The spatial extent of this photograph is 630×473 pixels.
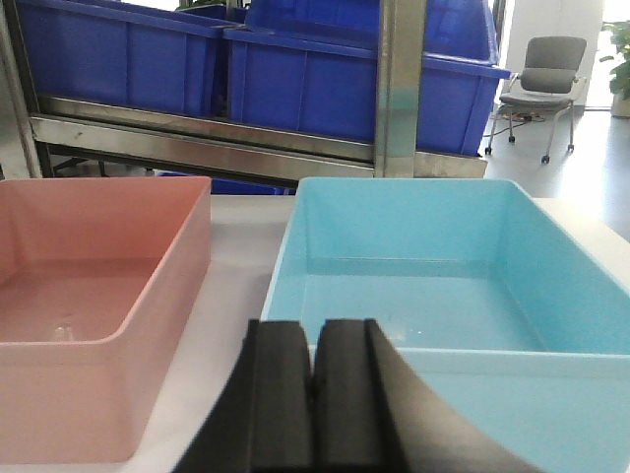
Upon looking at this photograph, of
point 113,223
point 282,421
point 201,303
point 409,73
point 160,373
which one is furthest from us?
point 409,73

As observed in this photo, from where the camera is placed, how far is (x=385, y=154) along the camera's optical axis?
2.531ft

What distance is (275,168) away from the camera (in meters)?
0.784

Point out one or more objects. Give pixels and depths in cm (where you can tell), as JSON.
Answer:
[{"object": "pink box", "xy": [90, 286], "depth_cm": 51.9}, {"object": "upright steel post", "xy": [403, 80], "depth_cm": 72.7}, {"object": "office chair", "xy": [546, 69]}, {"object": "light blue box", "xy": [423, 286], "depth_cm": 51.9}]

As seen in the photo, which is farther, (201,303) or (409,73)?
(409,73)

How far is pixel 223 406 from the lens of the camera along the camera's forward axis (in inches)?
3.19

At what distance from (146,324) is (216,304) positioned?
6.06 inches

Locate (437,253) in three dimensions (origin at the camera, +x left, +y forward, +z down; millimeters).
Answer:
(-143, 565, 39)

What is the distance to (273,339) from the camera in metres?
0.101

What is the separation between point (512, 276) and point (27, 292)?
1.650 feet

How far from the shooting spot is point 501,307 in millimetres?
480

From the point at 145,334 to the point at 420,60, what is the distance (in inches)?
22.06

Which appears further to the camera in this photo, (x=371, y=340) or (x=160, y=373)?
(x=160, y=373)

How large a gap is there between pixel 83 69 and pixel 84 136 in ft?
0.373

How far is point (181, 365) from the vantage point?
0.411 meters

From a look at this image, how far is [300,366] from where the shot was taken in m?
0.093

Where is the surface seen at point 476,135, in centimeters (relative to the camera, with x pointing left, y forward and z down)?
(-27.3, 81.9, -14.2)

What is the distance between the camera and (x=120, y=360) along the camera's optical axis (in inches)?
11.93
